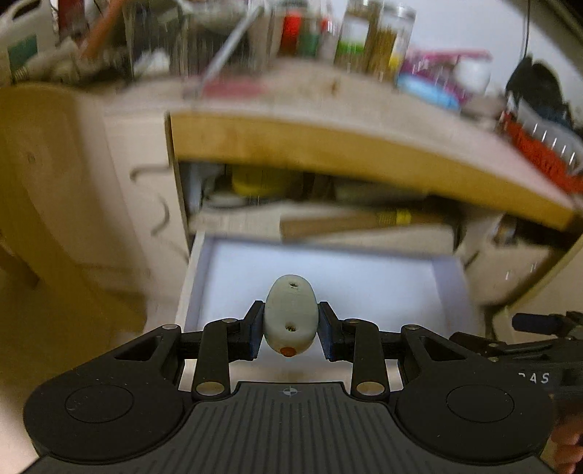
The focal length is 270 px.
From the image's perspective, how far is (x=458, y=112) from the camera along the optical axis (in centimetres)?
37.3

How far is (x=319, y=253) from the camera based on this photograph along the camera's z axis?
45.4cm

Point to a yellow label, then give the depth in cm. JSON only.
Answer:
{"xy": [403, 217], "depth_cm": 37.7}

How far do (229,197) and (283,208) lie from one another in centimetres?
7.8

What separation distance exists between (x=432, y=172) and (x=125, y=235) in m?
0.399

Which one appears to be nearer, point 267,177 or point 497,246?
point 267,177

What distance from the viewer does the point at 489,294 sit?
0.447m

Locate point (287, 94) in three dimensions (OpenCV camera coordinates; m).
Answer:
(-0.004, -0.151, 0.243)

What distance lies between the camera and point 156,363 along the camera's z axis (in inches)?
2.64

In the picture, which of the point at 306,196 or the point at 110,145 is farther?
the point at 306,196

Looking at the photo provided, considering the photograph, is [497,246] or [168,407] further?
[497,246]

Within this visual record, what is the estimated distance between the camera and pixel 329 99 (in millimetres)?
252

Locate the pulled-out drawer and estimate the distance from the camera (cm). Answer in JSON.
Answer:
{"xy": [452, 287], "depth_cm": 40.5}

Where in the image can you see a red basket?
(539, 156)

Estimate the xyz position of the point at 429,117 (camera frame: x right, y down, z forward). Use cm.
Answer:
(18.3, -17.0, 29.6)

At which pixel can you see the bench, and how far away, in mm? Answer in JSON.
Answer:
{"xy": [364, 149], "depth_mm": 238}

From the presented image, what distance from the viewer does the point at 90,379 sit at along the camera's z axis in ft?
0.170

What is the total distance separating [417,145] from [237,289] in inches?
11.86

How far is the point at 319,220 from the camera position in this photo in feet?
1.147

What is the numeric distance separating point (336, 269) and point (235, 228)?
0.182 meters

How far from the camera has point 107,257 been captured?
0.380 meters
